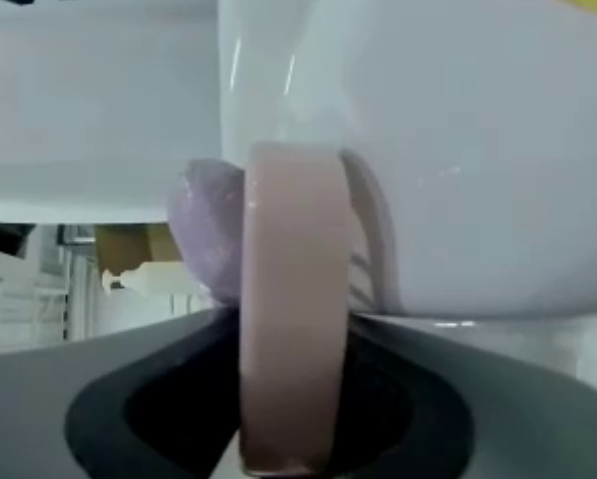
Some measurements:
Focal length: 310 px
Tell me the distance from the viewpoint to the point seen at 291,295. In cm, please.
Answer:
8.4
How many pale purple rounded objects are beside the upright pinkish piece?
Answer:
One
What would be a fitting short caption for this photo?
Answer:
Gripper near pink and purple objects
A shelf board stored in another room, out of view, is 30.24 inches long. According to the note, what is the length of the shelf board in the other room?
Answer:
The shelf board is 30.24 inches long.
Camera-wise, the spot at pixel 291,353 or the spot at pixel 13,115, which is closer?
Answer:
spot at pixel 291,353
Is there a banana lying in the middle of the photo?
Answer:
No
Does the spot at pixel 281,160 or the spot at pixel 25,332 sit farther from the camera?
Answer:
spot at pixel 25,332
